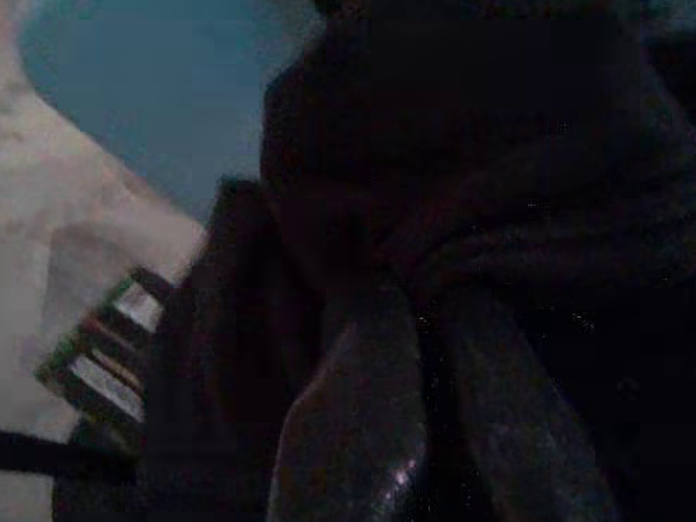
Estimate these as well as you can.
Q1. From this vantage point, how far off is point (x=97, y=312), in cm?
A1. That's 76.9 cm.

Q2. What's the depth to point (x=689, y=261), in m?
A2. That's 0.076 m.

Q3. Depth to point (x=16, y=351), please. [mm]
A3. It's 960 mm away.

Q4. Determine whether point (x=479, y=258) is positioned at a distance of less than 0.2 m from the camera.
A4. yes

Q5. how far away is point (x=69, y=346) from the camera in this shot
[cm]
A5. That's 75.1 cm.

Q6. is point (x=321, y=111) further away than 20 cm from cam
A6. no

